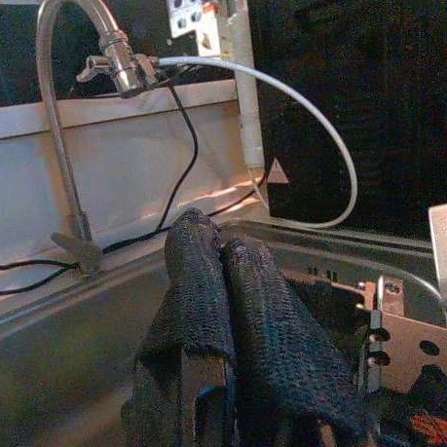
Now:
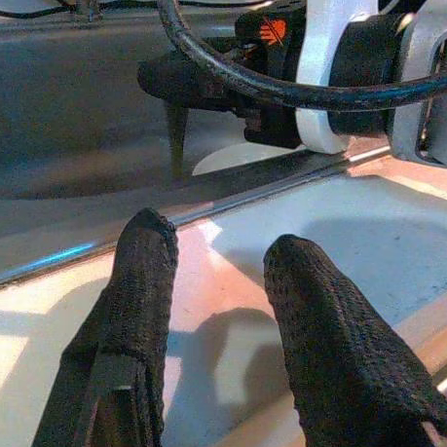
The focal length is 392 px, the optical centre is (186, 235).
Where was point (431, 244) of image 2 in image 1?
out of view
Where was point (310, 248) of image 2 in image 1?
on the gripper
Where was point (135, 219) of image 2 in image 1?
on the gripper
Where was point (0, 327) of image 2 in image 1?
out of view
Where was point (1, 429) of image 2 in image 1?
out of view
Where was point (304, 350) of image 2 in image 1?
on the gripper
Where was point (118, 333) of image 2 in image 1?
on the gripper
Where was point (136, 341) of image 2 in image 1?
on the gripper
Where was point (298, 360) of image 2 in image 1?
on the gripper
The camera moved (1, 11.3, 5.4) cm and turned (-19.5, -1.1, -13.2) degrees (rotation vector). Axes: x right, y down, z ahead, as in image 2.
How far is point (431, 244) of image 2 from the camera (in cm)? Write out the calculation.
Same point in image 1: out of view, so can't triangulate
Estimated depth ≈ 14.4 cm
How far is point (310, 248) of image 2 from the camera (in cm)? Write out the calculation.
Same point in image 1: it moves with the camera, so can't triangulate
Estimated depth ≈ 8.9 cm
